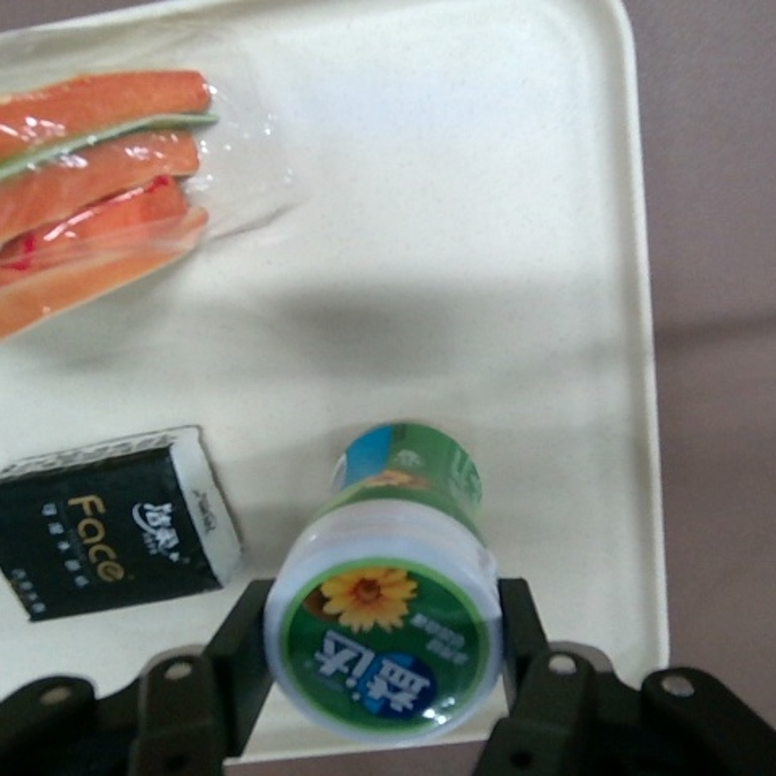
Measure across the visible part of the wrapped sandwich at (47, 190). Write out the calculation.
True size ~ 4.7 cm
Opposite edges: (20, 95), (80, 303)
Size in the image = sqrt((80 - 20)**2 + (303 - 95)**2) = 216 px
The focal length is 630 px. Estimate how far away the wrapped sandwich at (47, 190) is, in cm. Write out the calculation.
Distance from the camera = focal length * true size / size in the image = 630 * 4.7 / 216 = 13.7 cm
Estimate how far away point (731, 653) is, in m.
0.241
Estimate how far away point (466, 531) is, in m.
0.145
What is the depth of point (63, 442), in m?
0.221
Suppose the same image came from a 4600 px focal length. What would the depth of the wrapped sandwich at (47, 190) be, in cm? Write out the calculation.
Distance from the camera = focal length * true size / size in the image = 4600 * 4.7 / 216 = 100.1 cm
